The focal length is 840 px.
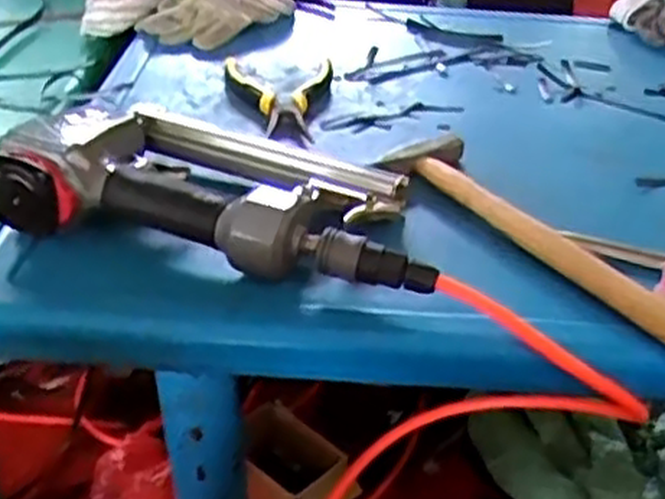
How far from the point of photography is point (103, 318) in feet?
1.648

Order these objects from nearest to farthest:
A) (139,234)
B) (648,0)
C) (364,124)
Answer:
(139,234) < (364,124) < (648,0)

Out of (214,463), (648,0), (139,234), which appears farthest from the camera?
(648,0)

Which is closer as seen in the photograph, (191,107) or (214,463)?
(214,463)

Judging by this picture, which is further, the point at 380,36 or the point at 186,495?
the point at 380,36

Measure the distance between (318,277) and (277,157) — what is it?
126mm

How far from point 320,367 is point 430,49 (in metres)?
0.481

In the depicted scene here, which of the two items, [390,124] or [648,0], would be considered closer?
[390,124]

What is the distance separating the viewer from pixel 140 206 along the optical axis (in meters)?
0.530

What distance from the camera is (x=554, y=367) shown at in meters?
0.478

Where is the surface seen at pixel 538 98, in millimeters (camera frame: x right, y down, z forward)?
(197, -144, 792)

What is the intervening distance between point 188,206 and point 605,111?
430 mm

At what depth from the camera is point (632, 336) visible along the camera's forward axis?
487 mm

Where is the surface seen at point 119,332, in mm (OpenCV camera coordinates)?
(-125, 48, 493)

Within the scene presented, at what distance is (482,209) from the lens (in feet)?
1.940

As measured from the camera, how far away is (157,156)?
2.060 ft

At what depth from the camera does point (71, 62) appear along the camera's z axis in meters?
0.832

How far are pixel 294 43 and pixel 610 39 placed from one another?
363 millimetres

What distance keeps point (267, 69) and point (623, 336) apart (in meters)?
0.464

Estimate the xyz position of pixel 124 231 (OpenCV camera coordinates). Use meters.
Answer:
(-0.141, -0.012, 0.573)

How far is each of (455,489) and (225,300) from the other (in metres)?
0.685

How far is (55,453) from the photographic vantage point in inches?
42.76

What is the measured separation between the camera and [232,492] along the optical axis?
66.8cm
